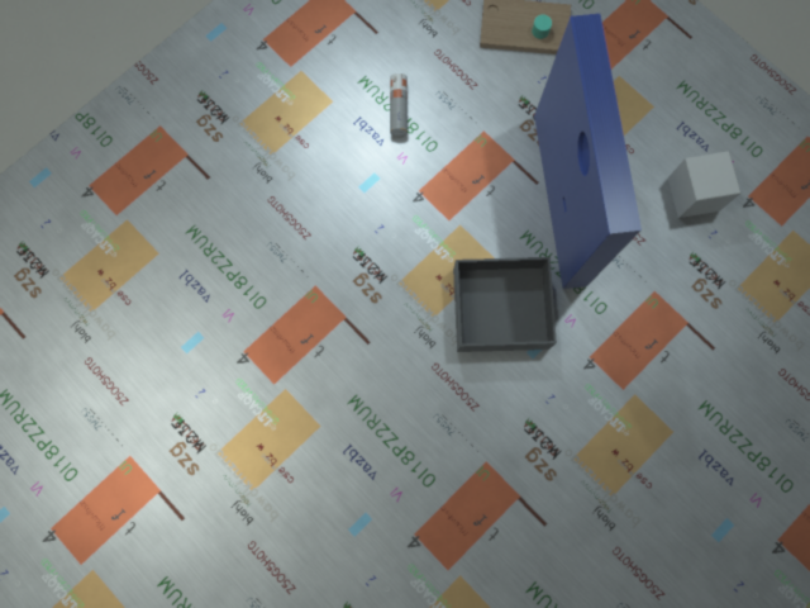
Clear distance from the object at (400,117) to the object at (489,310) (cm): 16.9
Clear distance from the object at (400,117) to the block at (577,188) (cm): 14.9
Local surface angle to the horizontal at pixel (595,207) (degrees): 90
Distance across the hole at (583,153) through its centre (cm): 4.1
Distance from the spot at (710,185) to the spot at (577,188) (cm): 17.8
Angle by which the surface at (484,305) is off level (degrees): 0
